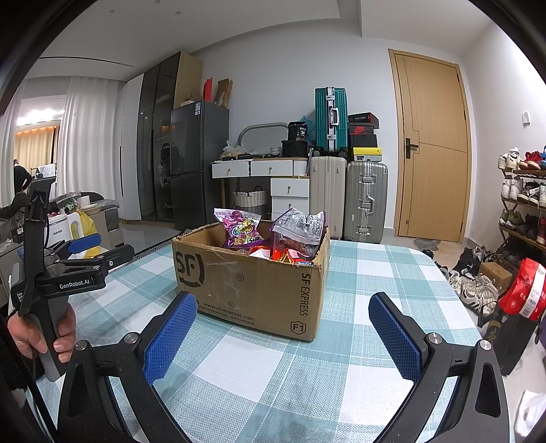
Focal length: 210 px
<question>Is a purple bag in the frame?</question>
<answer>Yes.</answer>
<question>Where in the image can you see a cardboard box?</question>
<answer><250, 273></answer>
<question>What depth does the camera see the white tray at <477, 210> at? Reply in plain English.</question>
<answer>No white tray in view, so I can't say.</answer>
